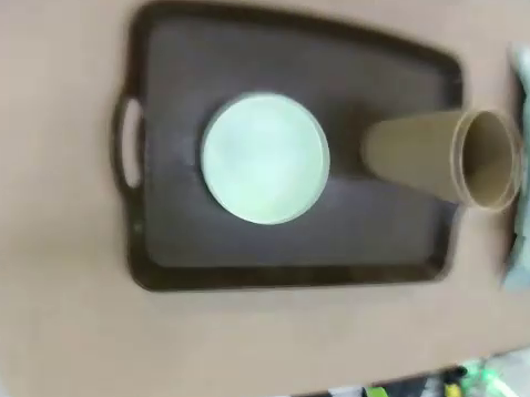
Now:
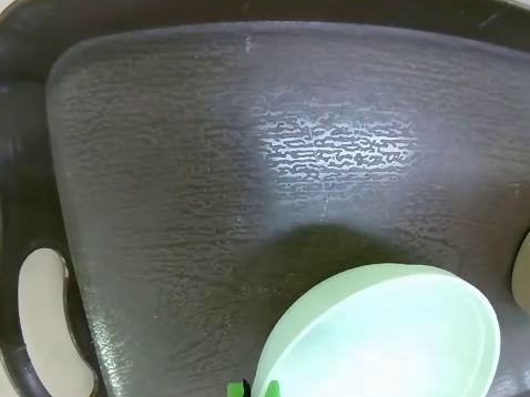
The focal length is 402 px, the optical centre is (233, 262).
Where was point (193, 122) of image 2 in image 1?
[185, 59]
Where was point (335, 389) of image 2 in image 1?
[240, 182]
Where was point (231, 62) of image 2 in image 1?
[202, 39]
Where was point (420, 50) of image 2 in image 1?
[285, 41]
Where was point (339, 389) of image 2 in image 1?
[242, 183]
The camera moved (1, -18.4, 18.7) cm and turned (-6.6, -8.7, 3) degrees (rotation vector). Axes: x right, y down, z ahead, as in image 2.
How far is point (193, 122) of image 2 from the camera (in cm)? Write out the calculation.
Same point in image 1: (185, 59)
Lens distortion: too large to triangulate
Depth ≈ 15.3 cm
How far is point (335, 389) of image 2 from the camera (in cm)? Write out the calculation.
Same point in image 1: (240, 182)
Lens distortion: too large to triangulate
Depth ≈ 18.2 cm
